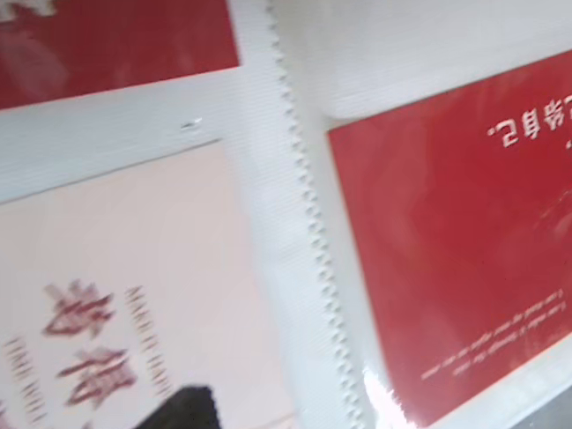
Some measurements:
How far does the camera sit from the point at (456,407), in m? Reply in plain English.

The z-distance from the camera to the point at (456,407) is 0.207m.

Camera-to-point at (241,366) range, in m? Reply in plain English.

The distance from the camera to the point at (241,366) is 0.200m.

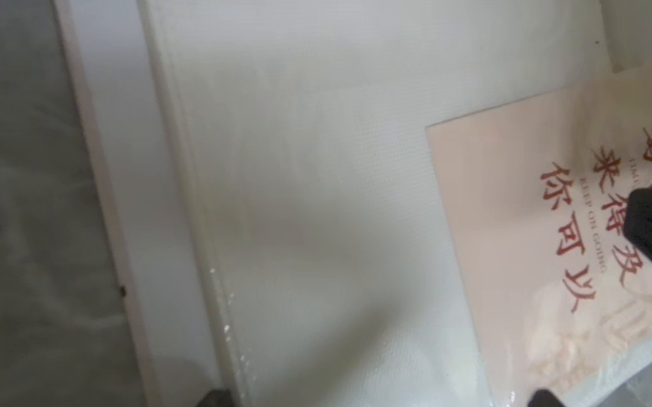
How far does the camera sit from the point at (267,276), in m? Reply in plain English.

The z-distance from the camera to the point at (267,276) is 0.108m.

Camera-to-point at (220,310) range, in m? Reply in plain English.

The distance from the camera to the point at (220,310) is 0.104m.

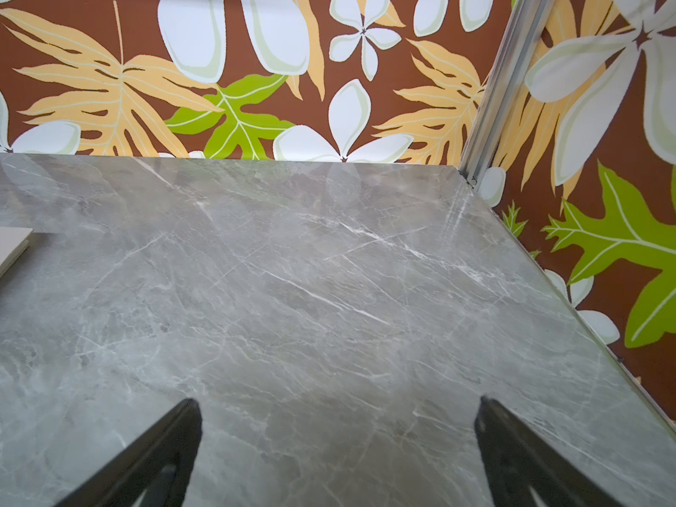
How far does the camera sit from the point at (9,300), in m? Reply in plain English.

The z-distance from the camera to the point at (9,300) is 0.223m.

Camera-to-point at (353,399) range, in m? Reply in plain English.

The distance from the camera to the point at (353,399) is 0.193m.

